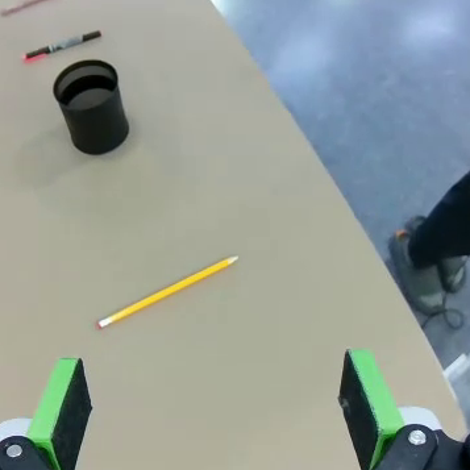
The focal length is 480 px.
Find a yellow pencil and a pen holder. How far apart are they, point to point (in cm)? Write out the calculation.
Yellow pencil: pixel (225, 263), depth ≈ 55.7 cm
Pen holder: pixel (96, 90), depth ≈ 60.0 cm
Gap across the image ≈ 27.8 cm
Depth gap = 60.0 - 55.7 = 4.3 cm
Distance = sqrt(gap across the image^2 + depth gap^2) = sqrt(27.8^2 + 4.3^2) = 28.1 cm
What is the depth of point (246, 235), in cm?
57.5
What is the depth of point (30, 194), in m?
0.600
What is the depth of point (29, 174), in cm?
61.4
